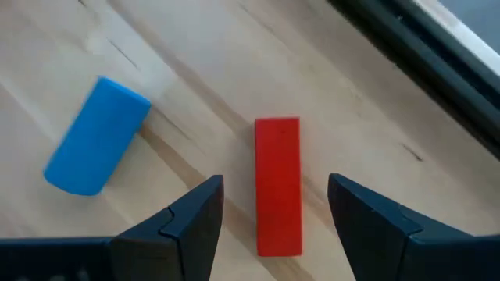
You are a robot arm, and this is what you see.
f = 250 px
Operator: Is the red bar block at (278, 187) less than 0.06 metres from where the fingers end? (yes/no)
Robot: Yes
